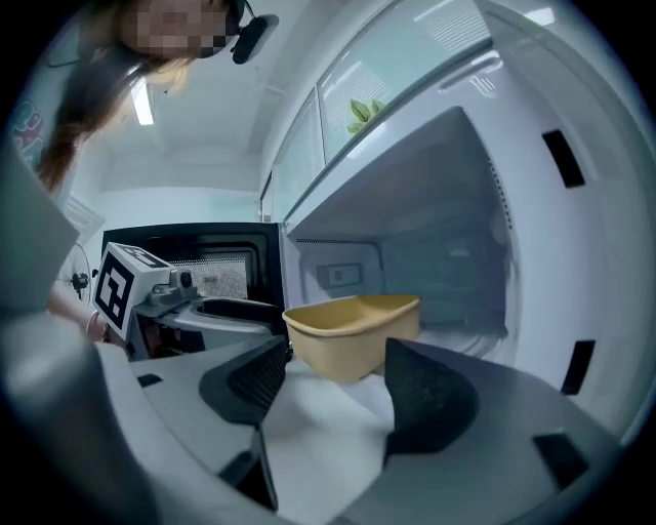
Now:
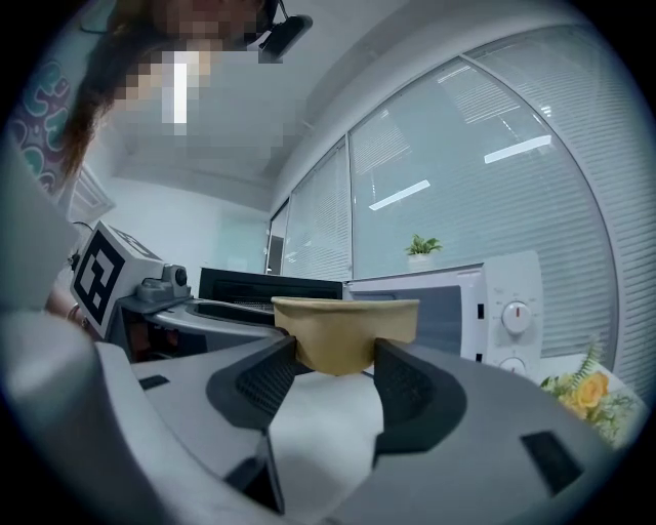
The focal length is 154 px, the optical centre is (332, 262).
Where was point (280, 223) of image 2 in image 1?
[267, 200]
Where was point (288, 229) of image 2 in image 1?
[274, 205]
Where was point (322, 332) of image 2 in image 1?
moved
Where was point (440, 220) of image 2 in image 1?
hidden
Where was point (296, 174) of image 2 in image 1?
[276, 144]
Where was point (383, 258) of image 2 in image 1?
hidden
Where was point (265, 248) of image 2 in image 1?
hidden
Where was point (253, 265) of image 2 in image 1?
hidden
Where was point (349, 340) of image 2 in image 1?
moved
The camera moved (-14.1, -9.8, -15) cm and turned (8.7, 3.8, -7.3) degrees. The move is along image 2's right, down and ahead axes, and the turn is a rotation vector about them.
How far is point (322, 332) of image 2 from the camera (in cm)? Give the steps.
Match in image 1: it moved, so can't triangulate
Depth ≈ 8.9 cm
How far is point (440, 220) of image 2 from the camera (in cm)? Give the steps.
Match in image 1: hidden, so can't triangulate
Depth ≈ 50.0 cm
